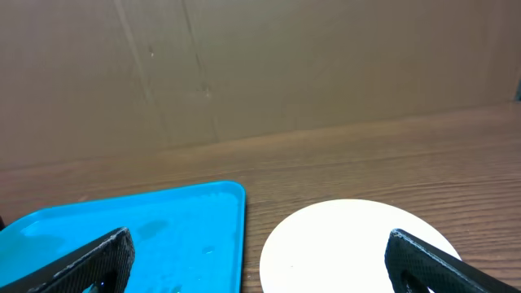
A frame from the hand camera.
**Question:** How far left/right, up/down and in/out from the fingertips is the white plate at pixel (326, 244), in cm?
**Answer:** 7.8 to the right, 15.7 down and 15.6 forward

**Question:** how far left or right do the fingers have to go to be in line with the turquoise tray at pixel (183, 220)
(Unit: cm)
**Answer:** 11.3 to the left

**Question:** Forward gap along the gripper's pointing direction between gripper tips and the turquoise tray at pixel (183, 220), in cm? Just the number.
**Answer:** 23.8

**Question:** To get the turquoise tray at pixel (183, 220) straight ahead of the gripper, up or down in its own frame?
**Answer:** down

